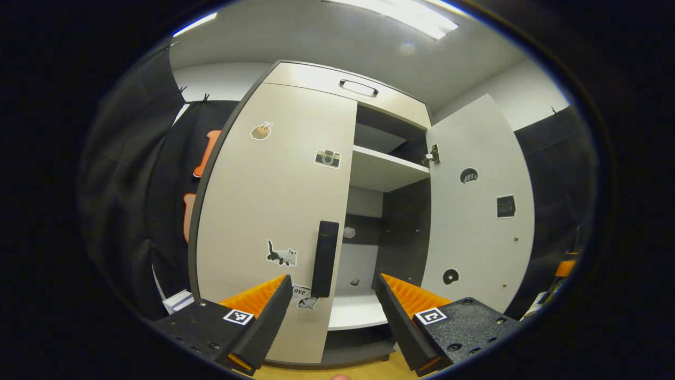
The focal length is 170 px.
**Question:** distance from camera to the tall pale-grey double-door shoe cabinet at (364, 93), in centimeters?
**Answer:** 39.1 centimeters or so.

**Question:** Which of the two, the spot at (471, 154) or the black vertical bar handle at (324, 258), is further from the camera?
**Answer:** I think the spot at (471, 154).

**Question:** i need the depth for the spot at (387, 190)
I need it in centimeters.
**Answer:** The camera is 60.9 centimeters from the spot at (387, 190).

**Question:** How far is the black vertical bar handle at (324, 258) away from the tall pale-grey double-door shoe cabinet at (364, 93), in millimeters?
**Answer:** Just about 447 millimeters.

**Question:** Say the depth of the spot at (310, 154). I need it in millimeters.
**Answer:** Depth: 306 millimeters.

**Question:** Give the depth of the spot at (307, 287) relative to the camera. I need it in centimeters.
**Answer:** Around 25.3 centimeters.

